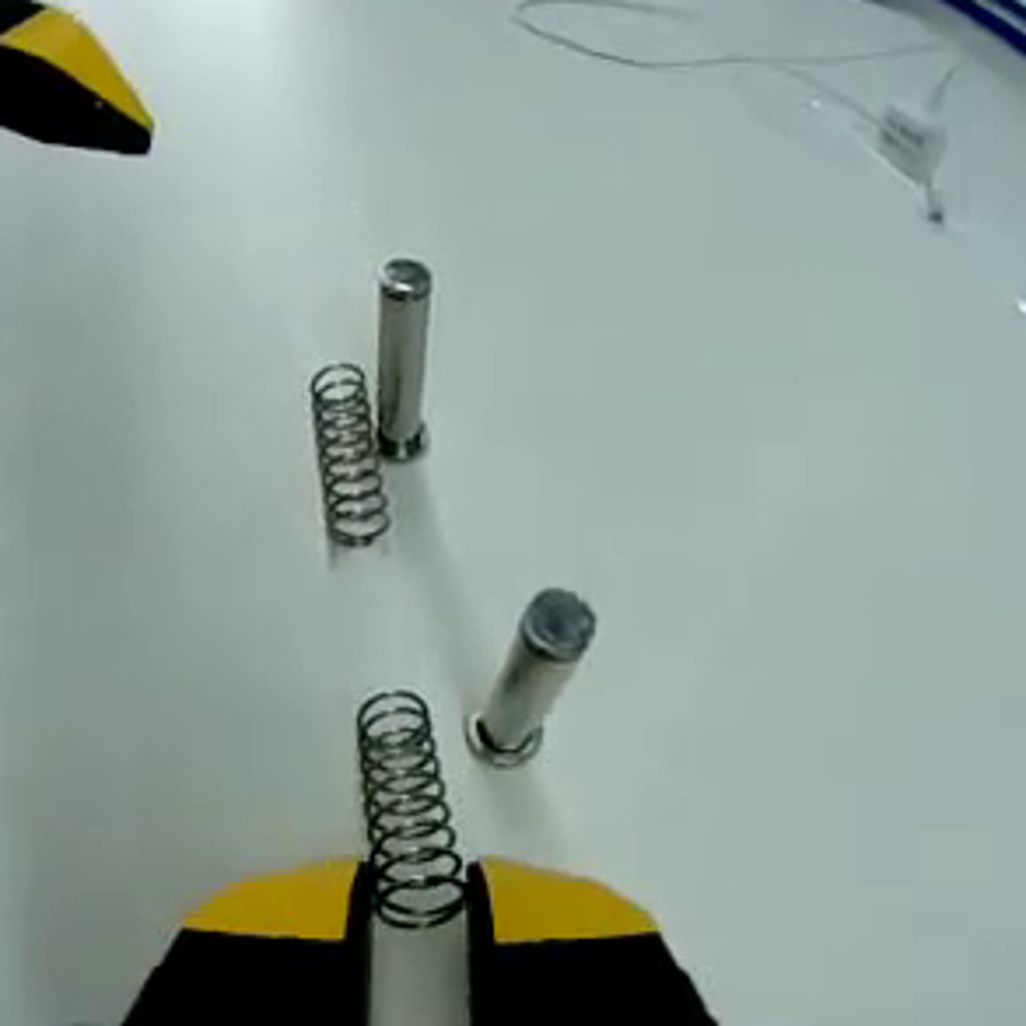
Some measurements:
How far from the camera would you say the spring at x=404, y=803 is (mm)? Roughly is fine.
approx. 149 mm
How wide is the spring at x=404, y=803, so I know how far to open the claw (mm)? Roughly is fine.
approx. 18 mm
Taking depth into account, what's the distance between the short grey metal pin at x=404, y=281 and the spring at x=404, y=803 (mm)? Roughly is fine.
approx. 111 mm
